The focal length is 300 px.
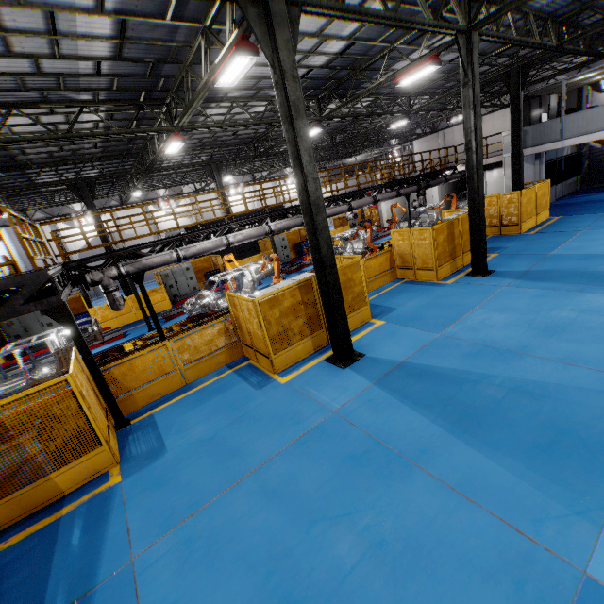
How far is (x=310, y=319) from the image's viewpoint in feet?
29.9

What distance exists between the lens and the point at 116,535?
4.84 meters

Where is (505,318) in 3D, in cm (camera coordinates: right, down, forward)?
(566, 46, 840)

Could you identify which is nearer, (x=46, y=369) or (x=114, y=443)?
(x=114, y=443)

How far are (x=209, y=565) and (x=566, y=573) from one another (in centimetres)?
421

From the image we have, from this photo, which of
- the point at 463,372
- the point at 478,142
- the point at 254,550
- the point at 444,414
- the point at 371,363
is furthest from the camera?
the point at 478,142

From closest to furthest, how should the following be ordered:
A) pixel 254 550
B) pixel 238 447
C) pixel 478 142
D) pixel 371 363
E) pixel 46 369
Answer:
pixel 254 550 → pixel 238 447 → pixel 371 363 → pixel 478 142 → pixel 46 369

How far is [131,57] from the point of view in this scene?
8586mm

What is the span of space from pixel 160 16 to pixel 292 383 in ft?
31.3

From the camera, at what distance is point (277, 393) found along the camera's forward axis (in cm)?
754

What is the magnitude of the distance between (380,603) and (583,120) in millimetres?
22887

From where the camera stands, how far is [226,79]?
26.0 ft

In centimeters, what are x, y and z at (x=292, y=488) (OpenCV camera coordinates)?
(-16, 303, 491)

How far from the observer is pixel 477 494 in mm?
4168

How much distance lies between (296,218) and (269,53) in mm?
8044

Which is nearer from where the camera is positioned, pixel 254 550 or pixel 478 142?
pixel 254 550

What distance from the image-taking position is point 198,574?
4023 mm

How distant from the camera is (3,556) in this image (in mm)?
4965

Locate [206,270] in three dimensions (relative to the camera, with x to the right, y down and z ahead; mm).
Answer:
(-6943, -2292, 21891)

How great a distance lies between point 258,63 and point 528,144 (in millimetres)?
16900

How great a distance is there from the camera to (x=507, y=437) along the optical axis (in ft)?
16.0

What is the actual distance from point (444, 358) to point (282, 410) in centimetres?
407
